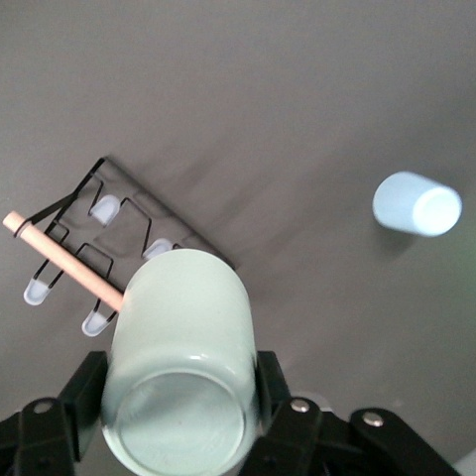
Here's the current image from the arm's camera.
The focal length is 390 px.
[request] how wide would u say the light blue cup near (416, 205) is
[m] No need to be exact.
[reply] 0.07 metres
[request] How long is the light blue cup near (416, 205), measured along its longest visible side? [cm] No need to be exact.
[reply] 10 centimetres
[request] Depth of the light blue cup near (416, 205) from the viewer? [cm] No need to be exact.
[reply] 43 centimetres
